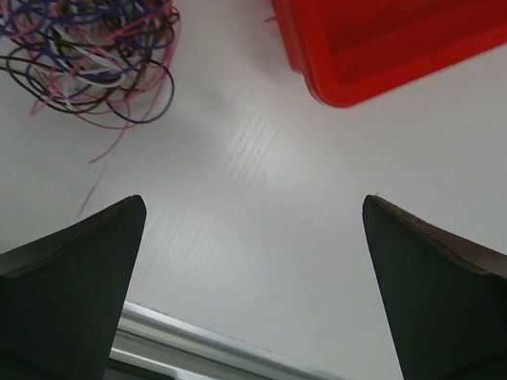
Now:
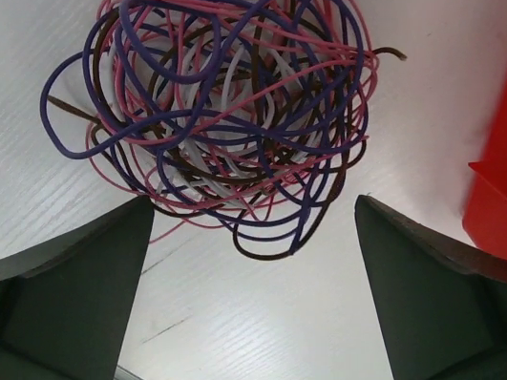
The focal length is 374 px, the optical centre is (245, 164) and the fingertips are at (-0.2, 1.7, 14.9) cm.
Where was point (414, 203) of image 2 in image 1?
[258, 69]
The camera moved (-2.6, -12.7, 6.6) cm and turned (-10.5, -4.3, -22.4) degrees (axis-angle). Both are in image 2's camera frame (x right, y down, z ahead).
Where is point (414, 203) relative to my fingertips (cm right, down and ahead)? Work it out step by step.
In image 1: (258, 69)
Lens distortion: small
With the camera's turn undone = (258, 69) rotated by (10.5, 4.3, 22.4) degrees = (339, 11)
Disparity in y = 11 - 203 = -192 px
Pixels from centre = 11 - 164 = -153 px
Depth = (focal length * move down - pixels from centre * move ahead) / disparity = (374 * (-12.7) - (-153) * 6.6) / (-192) = (-4749.8 - (-1009.8)) / (-192) = -3740 / (-192) = 19.5 cm
Right of the camera: about 9.0 cm
Down from the camera: about 2.0 cm
Offset = (right, down, depth) - fingertips = (9.0, 2.0, 19.5) - (-0.2, 1.7, 14.9) = (9.2, 0.3, 4.6) cm
Would closing now pinch that exact spot? no
